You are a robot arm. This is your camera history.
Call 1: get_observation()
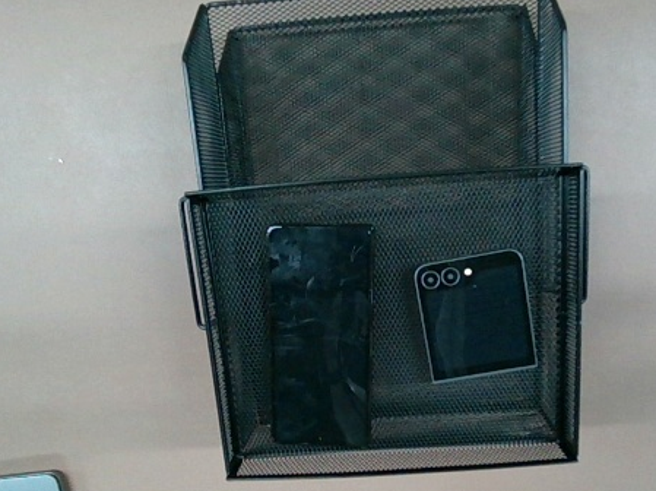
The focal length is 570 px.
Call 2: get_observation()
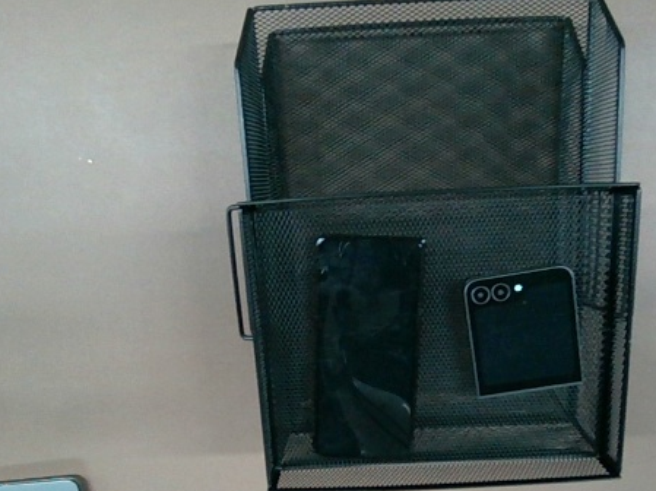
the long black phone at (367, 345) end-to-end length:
15.2 centimetres
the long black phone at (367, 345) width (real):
6.7 centimetres
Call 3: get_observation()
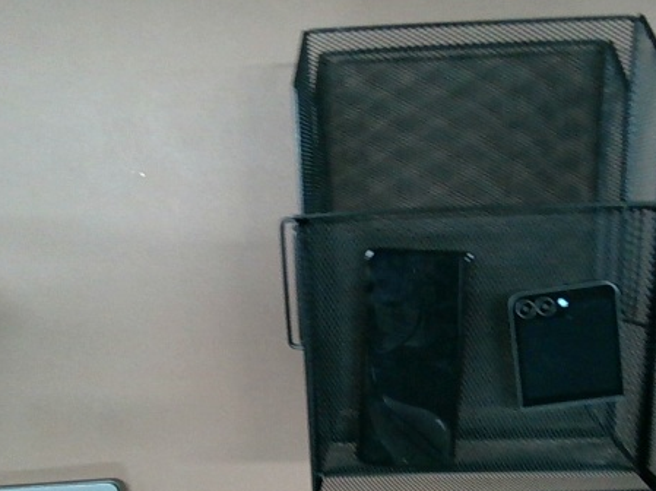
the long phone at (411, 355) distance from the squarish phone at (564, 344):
10.3 centimetres
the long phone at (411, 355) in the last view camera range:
39.1 centimetres
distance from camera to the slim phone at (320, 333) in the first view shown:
38.6 centimetres
